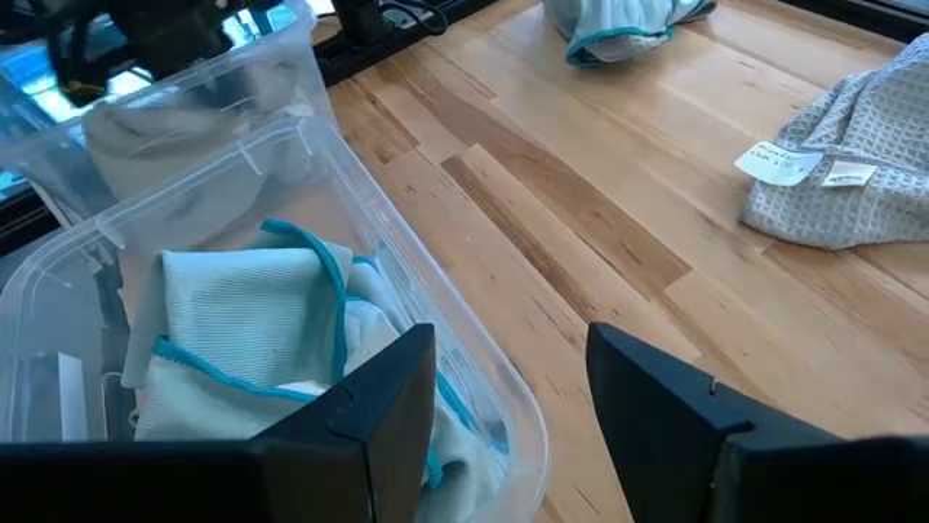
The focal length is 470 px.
If the light grey waffle-weave microfiber towel at (862, 125) were pushed directly away from the centre of the photo, which way would it move in the image, left or right?
A. right
B. left
=> A
If a tag for the gripper must sit beside it facing the white tag at (778, 166), should it go on the gripper's right or left side?
A. right
B. left
=> A
Moving the light grey waffle-weave microfiber towel at (862, 125) away from the photo's centre by pushing: which side is the pusher on, right or left?
A. left
B. right
=> A
